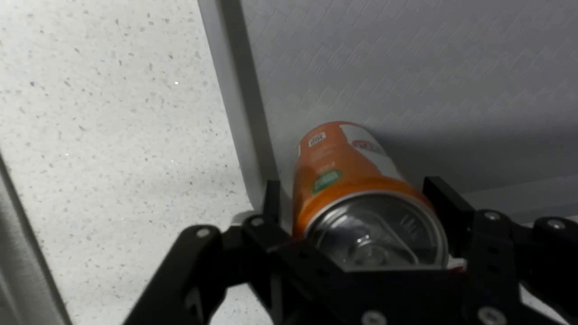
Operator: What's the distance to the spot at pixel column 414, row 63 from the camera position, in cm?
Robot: approximately 20.0 centimeters
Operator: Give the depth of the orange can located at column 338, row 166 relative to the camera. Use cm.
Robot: approximately 14.5 centimeters
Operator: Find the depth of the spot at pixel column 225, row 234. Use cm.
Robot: approximately 12.2 centimeters
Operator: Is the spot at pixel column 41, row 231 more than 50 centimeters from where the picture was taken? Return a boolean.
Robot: false
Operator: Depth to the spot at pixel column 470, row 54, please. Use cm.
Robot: approximately 19.8 centimeters
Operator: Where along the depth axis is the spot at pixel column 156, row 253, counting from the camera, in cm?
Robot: approximately 24.2 centimeters
